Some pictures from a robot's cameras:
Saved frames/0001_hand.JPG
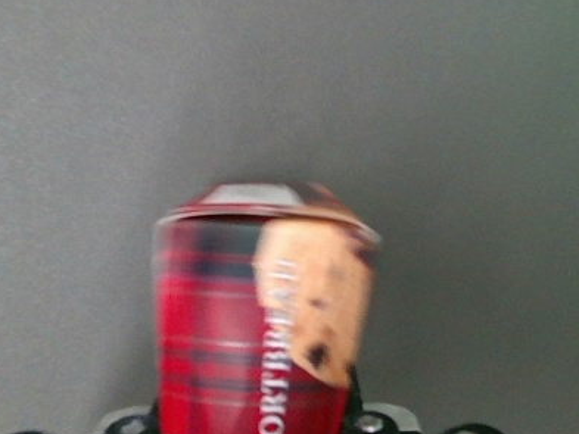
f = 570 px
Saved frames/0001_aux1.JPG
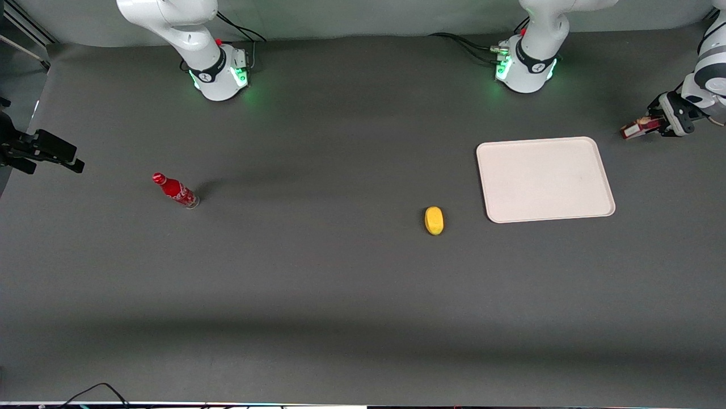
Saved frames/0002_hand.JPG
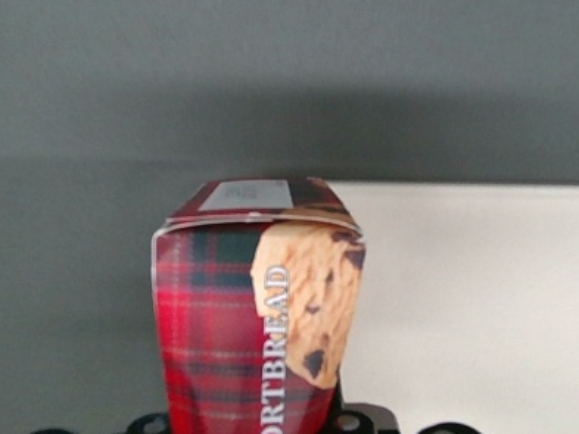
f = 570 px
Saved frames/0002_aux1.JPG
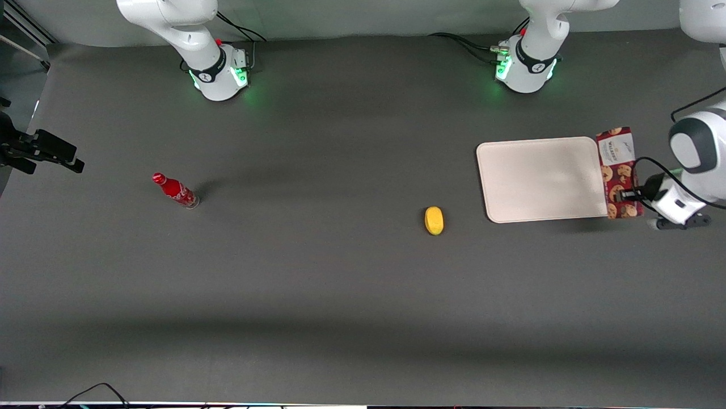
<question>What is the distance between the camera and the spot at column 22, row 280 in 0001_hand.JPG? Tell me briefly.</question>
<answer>Around 18 centimetres.</answer>
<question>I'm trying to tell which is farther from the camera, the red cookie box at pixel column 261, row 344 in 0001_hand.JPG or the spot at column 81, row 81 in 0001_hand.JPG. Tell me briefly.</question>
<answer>The spot at column 81, row 81 in 0001_hand.JPG is farther.</answer>
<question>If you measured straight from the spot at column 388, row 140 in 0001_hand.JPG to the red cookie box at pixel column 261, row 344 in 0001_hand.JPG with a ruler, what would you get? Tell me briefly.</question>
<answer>Somewhere around 12 centimetres.</answer>
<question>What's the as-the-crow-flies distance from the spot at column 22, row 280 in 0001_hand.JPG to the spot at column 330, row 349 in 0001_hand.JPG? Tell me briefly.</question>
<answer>Estimated: 11 centimetres.</answer>
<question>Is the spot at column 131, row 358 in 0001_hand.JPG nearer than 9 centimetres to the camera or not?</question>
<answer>nope</answer>
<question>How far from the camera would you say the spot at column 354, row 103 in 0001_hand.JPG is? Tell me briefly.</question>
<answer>Roughly 20 centimetres from the viewpoint.</answer>
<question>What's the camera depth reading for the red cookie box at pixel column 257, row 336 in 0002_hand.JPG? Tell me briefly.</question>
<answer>About 9 centimetres.</answer>
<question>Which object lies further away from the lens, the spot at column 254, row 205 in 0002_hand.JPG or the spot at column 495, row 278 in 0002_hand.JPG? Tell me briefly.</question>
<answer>Probably the spot at column 495, row 278 in 0002_hand.JPG.</answer>
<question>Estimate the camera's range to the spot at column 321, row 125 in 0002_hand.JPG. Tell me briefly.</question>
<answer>Close to 23 centimetres.</answer>
